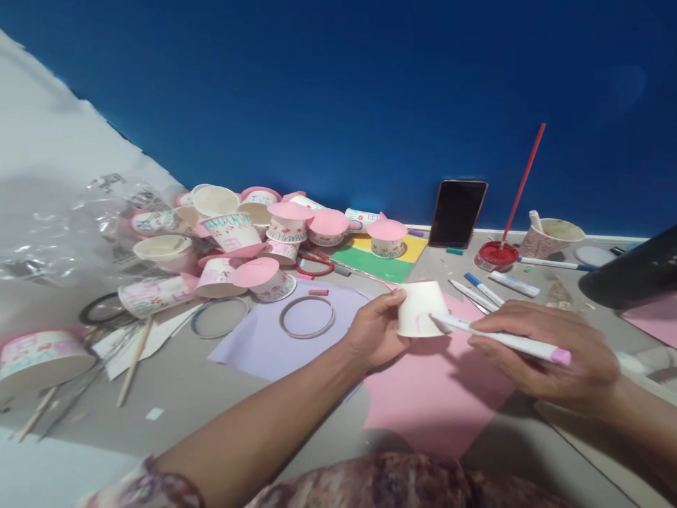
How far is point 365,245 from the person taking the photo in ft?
1.50

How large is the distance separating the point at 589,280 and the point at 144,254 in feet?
2.20

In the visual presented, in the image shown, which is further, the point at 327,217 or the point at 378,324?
the point at 327,217

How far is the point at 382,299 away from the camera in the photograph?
0.813ft

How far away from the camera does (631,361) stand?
220mm

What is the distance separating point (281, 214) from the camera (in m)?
0.39

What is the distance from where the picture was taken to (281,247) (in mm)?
409

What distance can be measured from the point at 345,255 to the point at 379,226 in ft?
0.46

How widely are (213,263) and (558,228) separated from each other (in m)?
0.59

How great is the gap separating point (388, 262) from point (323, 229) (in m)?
0.18

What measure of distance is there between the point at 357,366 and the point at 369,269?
0.27 meters

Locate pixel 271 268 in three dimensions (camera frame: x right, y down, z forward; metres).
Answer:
(-0.096, 0.029, 0.359)

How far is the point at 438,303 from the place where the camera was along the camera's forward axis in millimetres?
240

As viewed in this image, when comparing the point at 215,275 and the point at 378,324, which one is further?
the point at 215,275

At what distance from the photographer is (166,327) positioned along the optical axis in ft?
1.34

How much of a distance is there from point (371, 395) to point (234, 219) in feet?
1.19

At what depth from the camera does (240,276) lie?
360 mm

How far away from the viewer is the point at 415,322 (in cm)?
23.2

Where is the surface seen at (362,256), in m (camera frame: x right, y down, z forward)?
(0.055, 0.007, 0.486)

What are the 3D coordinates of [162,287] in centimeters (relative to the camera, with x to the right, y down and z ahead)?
(-25.1, 6.6, 38.5)
